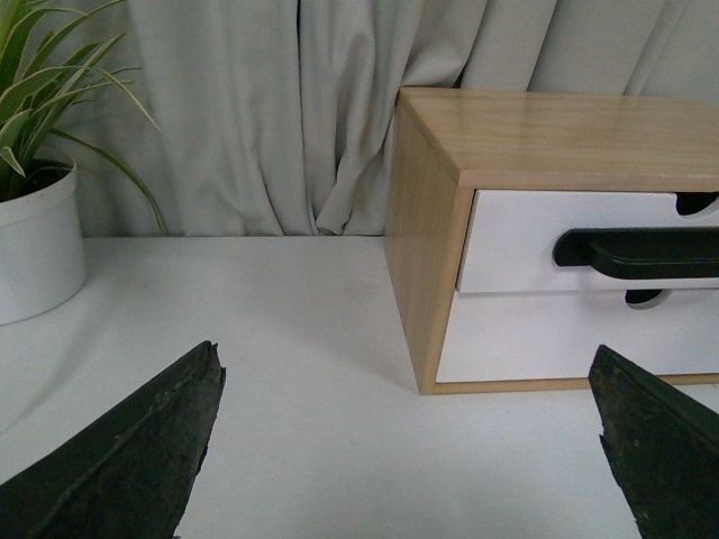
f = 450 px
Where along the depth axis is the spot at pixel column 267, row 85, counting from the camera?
It's 48.6 cm away.

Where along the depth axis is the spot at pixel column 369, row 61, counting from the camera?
It's 45.4 cm away.

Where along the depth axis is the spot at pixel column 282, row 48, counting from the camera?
It's 45.2 cm away.

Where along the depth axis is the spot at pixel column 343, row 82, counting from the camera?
It's 46.8 cm away.

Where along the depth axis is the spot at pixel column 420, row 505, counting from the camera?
It's 31.3 cm away.

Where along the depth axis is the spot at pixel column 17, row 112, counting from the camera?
It's 34.9 cm away.

